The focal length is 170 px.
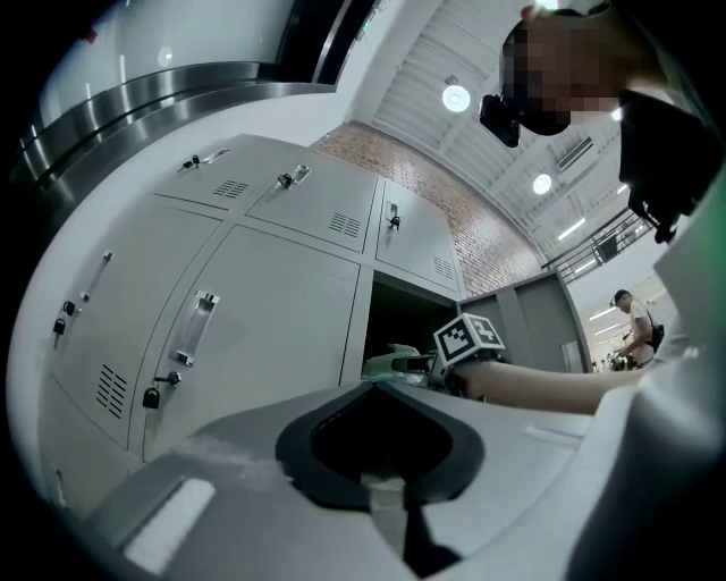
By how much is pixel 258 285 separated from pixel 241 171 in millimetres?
354

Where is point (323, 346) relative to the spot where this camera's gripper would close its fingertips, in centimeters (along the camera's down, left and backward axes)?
(2.6, 7.0, -13.3)

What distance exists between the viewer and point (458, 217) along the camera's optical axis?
1727 millimetres

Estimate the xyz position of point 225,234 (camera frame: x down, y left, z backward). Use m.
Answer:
(-0.107, 0.256, -0.252)

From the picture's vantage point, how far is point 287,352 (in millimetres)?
219

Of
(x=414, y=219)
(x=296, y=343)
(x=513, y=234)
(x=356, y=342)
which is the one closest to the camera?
(x=296, y=343)

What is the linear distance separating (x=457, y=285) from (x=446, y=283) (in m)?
0.05

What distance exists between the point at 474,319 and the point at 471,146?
14.350 feet

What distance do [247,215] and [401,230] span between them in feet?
1.22

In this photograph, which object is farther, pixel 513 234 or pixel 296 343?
pixel 513 234

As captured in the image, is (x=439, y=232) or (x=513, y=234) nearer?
(x=439, y=232)

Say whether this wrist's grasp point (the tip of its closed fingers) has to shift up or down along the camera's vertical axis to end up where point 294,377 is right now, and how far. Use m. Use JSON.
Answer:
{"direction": "down", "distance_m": 0.061}

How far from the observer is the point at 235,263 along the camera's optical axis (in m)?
0.24

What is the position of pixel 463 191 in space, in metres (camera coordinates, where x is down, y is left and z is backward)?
(-1.728, -1.660, -2.434)

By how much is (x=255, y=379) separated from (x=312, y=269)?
0.634ft

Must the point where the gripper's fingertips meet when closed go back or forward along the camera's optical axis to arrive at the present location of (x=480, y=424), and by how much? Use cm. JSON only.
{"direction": "back", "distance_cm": 6.0}

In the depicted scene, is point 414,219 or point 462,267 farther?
point 462,267

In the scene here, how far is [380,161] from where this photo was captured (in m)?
1.66

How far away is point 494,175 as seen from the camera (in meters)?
2.89

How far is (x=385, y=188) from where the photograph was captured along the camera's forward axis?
538 mm

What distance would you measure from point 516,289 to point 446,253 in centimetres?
23.5

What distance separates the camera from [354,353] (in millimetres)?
256

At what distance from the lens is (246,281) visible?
23.6 centimetres

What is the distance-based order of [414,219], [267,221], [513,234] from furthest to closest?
[513,234] → [414,219] → [267,221]

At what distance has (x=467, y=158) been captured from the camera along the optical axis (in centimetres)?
277.7

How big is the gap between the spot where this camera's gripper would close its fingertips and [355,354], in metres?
0.15

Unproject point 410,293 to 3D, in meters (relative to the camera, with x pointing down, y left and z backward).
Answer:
(0.002, -0.101, -0.384)
